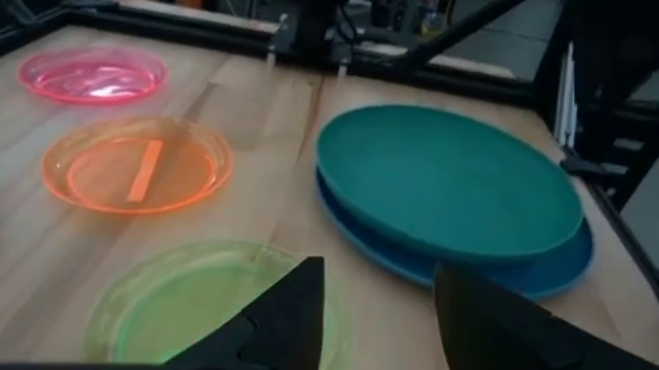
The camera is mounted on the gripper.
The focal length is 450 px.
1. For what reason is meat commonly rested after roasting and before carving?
Resting allows the meat to retain more of its juices when it is carved.
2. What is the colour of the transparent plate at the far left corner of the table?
Bright pink
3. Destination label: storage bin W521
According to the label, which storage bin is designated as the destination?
The designated destination is storage bin W521.
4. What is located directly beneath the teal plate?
A blue plate is located directly beneath the teal plate.
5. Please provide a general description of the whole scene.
Several round plates in various colours are arranged on a light wooden tabletop. Dark structural bars run along the edges of the table, and two dark gripper fingers are visible in the foreground.
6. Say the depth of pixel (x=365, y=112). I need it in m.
0.507
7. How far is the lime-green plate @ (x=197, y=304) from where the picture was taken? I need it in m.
0.301
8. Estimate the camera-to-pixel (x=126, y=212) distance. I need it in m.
0.362
